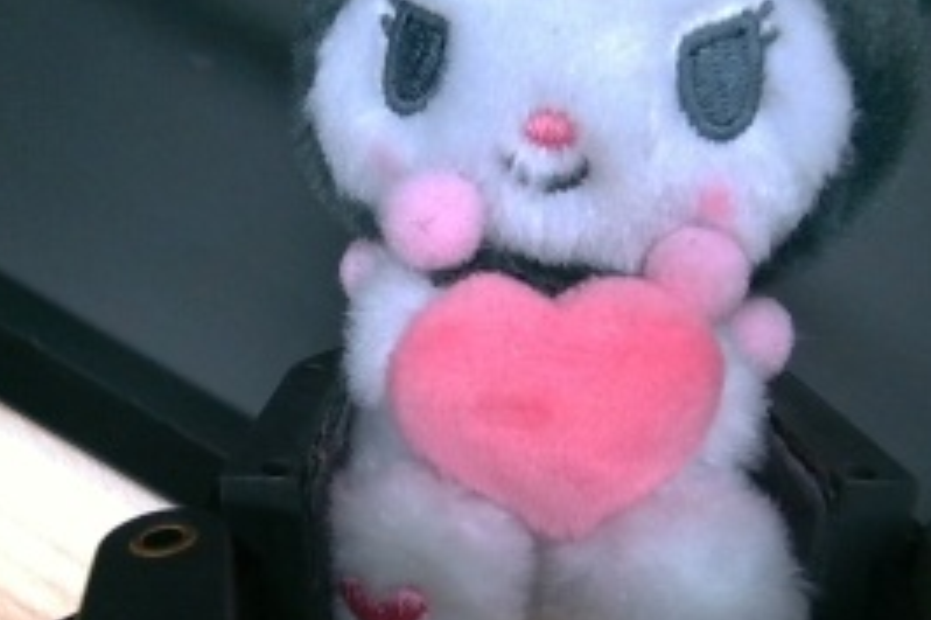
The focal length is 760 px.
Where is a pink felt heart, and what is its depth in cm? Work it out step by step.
Pixel: (551, 390)
Edges: (432, 305), (681, 461)
Size in pixels = √((681 - 432)² + (461 - 305)²) = 294 px
Physical size ≈ 2.5 cm
Depth = focal length × physical size / size in pixels = 760 × 2.5 / 294 = 6.5 cm
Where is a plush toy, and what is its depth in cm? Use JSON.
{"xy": [600, 127], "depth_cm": 6.5}
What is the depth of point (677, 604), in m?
0.062
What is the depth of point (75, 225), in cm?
12.9
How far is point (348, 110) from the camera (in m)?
0.070
